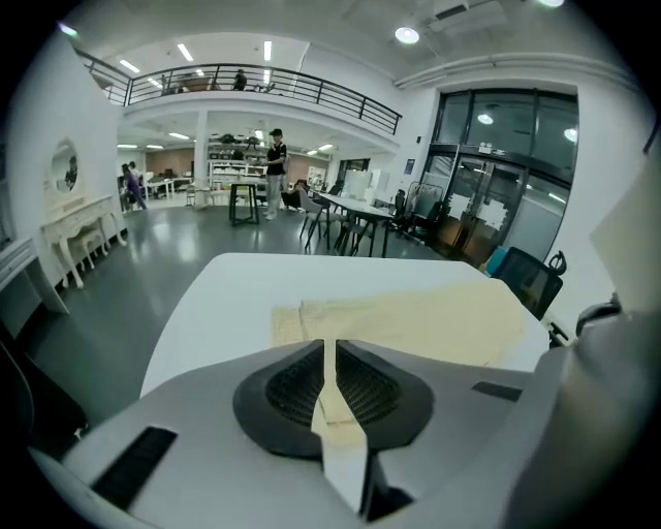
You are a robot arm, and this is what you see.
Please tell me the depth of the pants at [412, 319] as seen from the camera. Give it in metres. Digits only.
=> 0.28
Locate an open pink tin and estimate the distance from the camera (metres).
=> Open pink tin not visible.
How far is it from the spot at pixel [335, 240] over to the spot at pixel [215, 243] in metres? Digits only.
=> 1.87
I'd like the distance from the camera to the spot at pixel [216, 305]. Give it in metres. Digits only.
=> 0.22
